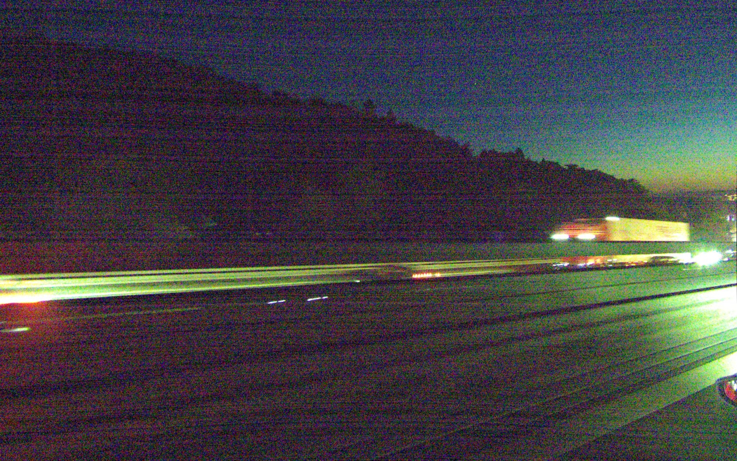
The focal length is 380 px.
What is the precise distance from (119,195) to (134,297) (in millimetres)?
40080

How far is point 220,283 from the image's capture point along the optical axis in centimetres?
231

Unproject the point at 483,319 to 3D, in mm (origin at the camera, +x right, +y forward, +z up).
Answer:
(981, 3288, -715)

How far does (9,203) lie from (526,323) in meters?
73.4

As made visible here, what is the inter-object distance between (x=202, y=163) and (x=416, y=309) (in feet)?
259

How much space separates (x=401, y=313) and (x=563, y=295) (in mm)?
2071

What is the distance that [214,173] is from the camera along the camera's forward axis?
76239 millimetres

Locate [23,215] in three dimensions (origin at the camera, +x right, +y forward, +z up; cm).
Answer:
(-5392, 5857, 260)

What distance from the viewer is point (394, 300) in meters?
2.81

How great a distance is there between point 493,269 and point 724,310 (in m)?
7.07

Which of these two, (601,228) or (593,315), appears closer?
(593,315)

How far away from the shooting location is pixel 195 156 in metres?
77.2

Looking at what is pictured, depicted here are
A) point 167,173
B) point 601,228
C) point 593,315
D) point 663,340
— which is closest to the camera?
point 593,315

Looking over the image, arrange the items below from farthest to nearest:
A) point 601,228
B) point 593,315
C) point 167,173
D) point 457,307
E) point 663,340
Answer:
point 167,173, point 601,228, point 663,340, point 593,315, point 457,307

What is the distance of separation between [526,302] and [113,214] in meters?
43.4

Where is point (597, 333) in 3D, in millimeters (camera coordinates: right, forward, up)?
(2558, 4270, -1088)

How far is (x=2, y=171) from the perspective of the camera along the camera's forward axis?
220 ft

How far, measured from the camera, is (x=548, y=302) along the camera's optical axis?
385 cm

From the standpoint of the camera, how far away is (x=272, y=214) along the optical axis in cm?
7293

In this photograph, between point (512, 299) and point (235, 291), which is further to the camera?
point (512, 299)

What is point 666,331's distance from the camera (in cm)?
576

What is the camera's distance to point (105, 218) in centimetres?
3556

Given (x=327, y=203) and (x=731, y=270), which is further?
(x=327, y=203)
